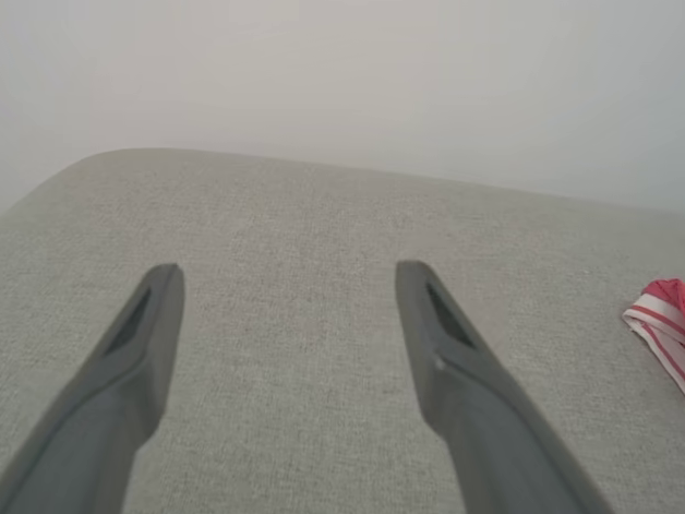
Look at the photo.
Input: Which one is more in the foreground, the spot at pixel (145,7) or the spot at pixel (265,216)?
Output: The spot at pixel (265,216).
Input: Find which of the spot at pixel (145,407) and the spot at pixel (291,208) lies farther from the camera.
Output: The spot at pixel (291,208).
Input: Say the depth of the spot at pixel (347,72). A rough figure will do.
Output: 65 centimetres.
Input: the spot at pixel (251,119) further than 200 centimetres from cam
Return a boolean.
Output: False
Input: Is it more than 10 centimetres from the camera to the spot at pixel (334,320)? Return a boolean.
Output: True
